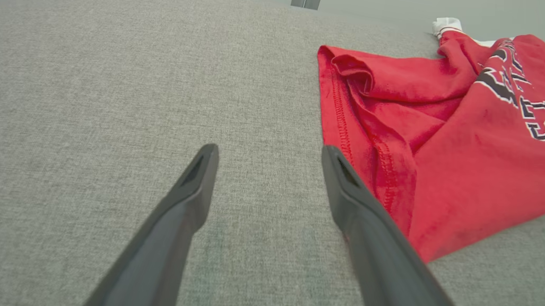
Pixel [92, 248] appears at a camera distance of 4.7 inches.
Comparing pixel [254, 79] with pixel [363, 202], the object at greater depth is pixel [254, 79].
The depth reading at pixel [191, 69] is 8.2 inches.
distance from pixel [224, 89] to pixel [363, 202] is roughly 6.0 inches
